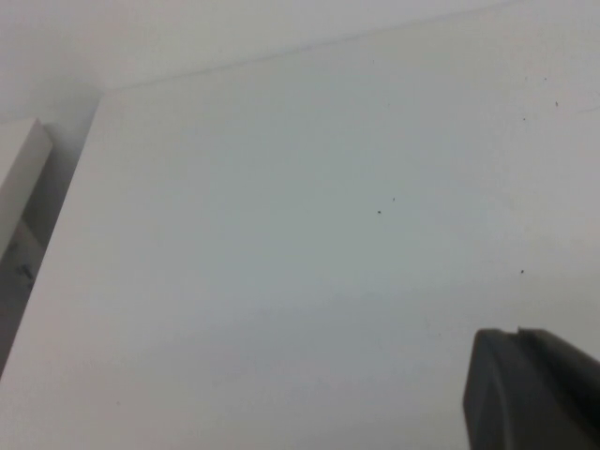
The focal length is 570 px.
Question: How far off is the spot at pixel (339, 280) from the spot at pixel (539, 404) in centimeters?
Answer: 23.2 cm

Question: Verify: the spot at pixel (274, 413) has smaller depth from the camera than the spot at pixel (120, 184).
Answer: yes

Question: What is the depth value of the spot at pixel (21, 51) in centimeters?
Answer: 52.0 cm

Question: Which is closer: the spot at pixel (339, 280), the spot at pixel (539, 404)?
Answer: the spot at pixel (539, 404)

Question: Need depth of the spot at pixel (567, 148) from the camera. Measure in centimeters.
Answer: 36.2 cm

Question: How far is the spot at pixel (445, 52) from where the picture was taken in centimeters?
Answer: 47.9 cm

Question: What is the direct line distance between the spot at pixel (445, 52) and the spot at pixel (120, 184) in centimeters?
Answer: 28.5 cm

